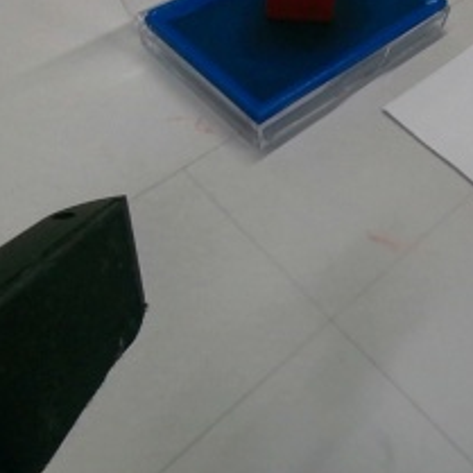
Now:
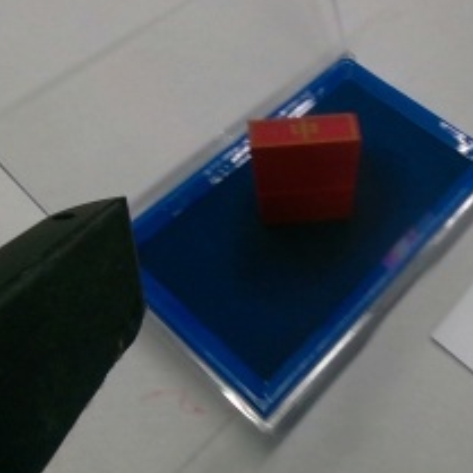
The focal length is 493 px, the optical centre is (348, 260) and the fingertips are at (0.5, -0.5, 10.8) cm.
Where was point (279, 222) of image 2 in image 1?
[279, 17]
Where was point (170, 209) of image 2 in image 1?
out of view
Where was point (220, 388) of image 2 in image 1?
[225, 101]
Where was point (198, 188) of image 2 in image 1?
out of view
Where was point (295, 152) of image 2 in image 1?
out of view
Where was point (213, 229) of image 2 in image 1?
[231, 15]
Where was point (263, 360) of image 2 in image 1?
[260, 91]
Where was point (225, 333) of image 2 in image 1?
[233, 72]
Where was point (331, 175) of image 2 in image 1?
out of view
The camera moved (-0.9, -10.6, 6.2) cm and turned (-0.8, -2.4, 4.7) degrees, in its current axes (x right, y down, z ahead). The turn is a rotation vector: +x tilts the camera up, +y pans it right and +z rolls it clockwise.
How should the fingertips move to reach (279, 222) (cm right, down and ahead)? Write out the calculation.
In image 1: (279, 17)
Lens distortion: small
Corrected for the turn = (279, 17) rotated by (0.8, 2.4, -4.7) degrees = (280, 15)
Shift in y = 15 − 222 = -207 px
Pixels from centre = 15 − 260 = -245 px
Depth = (focal length × move down − pixels from centre × move ahead) / shift = (493 × (-10.6) − (-245) × 6.2) / (-207) = (-5225.8 − (-1519)) / (-207) = -3706.8 / (-207) = 17.9 cm
Right of the camera = (x − centre x) × depth / focal length = (279 − 348) × 17.9 / 493 = -2.5 cm
Down from the camera = (y − centre y) × depth / focal length = (222 − 260) × 17.9 / 493 = -1.4 cm
From the fingertips = (right, down, depth) − fingertips = (-2.5, -1.4, 17.9) − (0.5, -0.5, 10.8) = (-3.0, -0.9, 7.1) cm
Would closing now pinch that exact spot? no
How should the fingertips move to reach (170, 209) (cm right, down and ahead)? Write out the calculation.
In image 1: out of view, so can't triangulate
Depth ≈ 17.6 cm
Right of the camera = (x − centre x) × depth / focal length = (170 − 348) × 17.6 / 493 = -6.4 cm
Down from the camera = (y − centre y) × depth / focal length = (209 − 260) × 17.6 / 493 = -1.8 cm
From the fingertips = (right, down, depth) − fingertips = (-6.4, -1.8, 17.6) − (0.5, -0.5, 10.8) = (-6.9, -1.3, 6.8) cm
Would closing now pinch that exact spot? no
